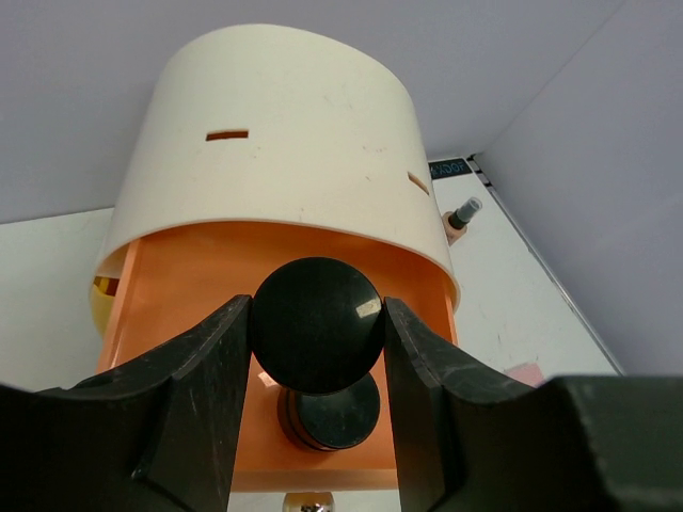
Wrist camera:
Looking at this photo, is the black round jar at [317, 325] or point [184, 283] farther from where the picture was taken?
point [184, 283]
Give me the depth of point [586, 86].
604 millimetres
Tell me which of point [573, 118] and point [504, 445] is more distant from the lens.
point [573, 118]
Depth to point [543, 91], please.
653 millimetres
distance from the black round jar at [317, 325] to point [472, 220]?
560 millimetres
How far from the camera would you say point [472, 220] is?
642 millimetres
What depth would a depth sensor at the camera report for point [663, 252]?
571 millimetres
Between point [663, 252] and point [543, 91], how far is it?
295 millimetres
